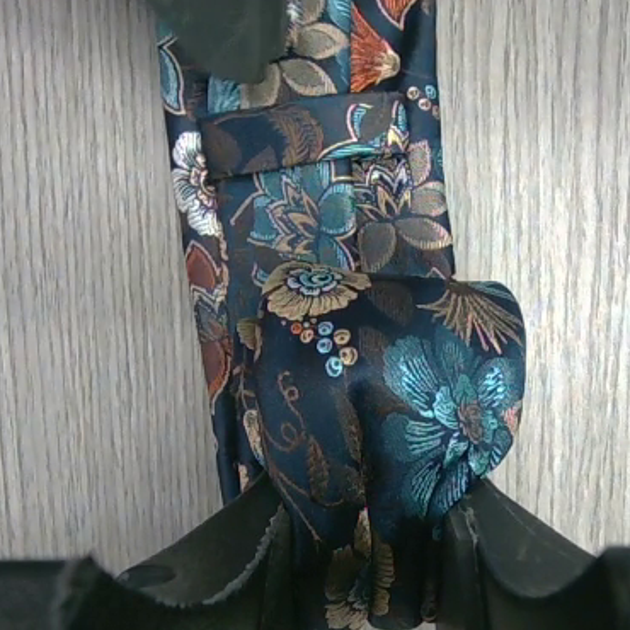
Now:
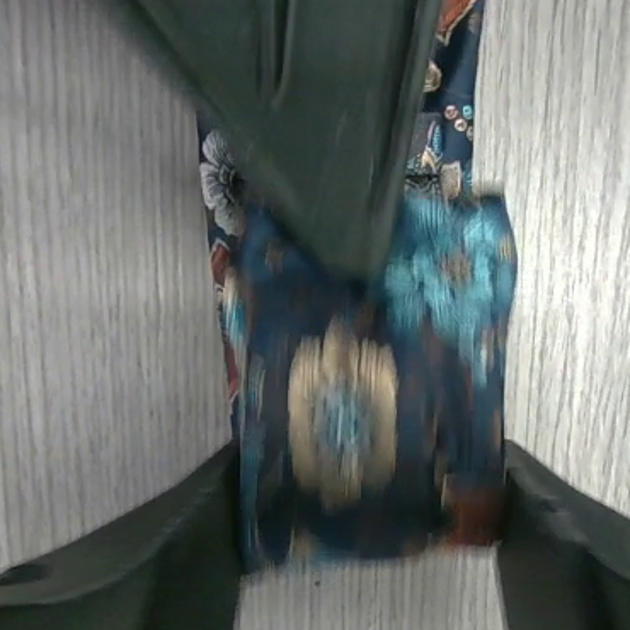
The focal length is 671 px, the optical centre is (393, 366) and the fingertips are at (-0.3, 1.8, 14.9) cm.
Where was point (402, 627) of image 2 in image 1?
out of view
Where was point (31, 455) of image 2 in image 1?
[9, 539]
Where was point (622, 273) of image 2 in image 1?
[594, 331]
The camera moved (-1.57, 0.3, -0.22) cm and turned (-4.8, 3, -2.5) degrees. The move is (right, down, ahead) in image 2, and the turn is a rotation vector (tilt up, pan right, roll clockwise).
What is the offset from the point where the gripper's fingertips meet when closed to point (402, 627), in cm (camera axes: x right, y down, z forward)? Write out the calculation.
In image 1: out of view, so can't triangulate
Estimated depth: about 17.7 cm
Right of the camera = (x - centre x) * depth / focal length = (402 - 393) * 17.7 / 671 = 0.2 cm
Down from the camera = (y - centre y) * depth / focal length = (627 - 366) * 17.7 / 671 = 6.9 cm
Offset = (right, down, depth) - fingertips = (0.2, 6.9, 17.7) - (-0.3, 1.8, 14.9) = (0.5, 5.1, 2.8) cm
Would the fingertips close on that exact spot? no
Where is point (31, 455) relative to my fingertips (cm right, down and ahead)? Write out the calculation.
In image 1: (9, 539)
Lens distortion: small
Corrected for the turn = (9, 539) rotated by (4.8, -3, 2.5) degrees = (-38, 467)
Shift in x = -38 - 31 = -69 px
Pixels from centre = -38 - 393 = -431 px
Depth = (focal length * move right - pixels from centre * move ahead) / shift = (671 * (-1.57) - (-431) * (-0.22)) / (-69) = (-1053.47 - 94.82) / (-69) = -1148.29 / (-69) = 16.6 cm
Right of the camera = (x - centre x) * depth / focal length = (31 - 393) * 16.6 / 671 = -9.0 cm
Down from the camera = (y - centre y) * depth / focal length = (455 - 366) * 16.6 / 671 = 2.2 cm
Offset = (right, down, depth) - fingertips = (-9.0, 2.2, 16.6) - (-0.3, 1.8, 14.9) = (-8.7, 0.4, 1.7) cm
Would the fingertips close on that exact spot? no
